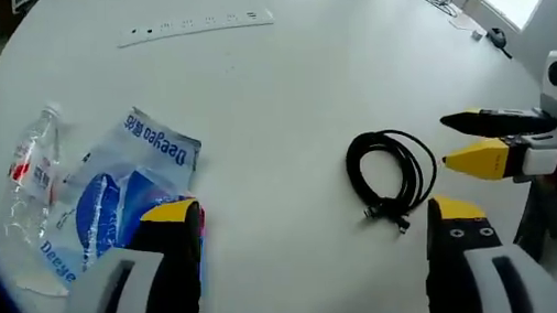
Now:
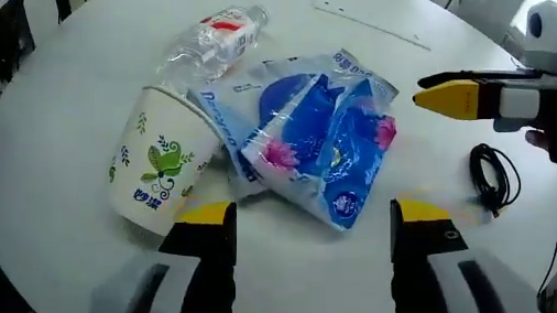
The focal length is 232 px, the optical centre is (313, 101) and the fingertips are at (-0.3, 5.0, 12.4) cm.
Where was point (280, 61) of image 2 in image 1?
[76, 170]
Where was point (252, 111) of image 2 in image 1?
[77, 241]
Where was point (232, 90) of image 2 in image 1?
[57, 229]
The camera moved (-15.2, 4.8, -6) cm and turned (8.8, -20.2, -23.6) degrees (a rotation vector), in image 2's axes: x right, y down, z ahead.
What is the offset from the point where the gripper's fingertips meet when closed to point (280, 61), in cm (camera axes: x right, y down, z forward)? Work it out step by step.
Same point in image 1: (76, 170)
Lens distortion: too large to triangulate
Depth by eye ≈ 26.0 cm
Right of the camera ≈ -3.8 cm
Down from the camera ≈ -4.6 cm
Offset = (right, down, depth) - fingertips = (-3.8, -4.6, 26.0) - (-0.3, 5.0, 12.4) = (-3.5, -9.6, 13.6) cm
If I closed now, would that point be between the fingertips? no
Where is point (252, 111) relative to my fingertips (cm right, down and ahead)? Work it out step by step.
Same point in image 1: (77, 241)
Lens distortion: too large to triangulate
Depth by eye ≈ 21.1 cm
Right of the camera ≈ -5.7 cm
Down from the camera ≈ 1.0 cm
Offset = (right, down, depth) - fingertips = (-5.7, 1.0, 21.1) - (-0.3, 5.0, 12.4) = (-5.4, -4.0, 8.7) cm
If I closed now, would that point be between the fingertips? no
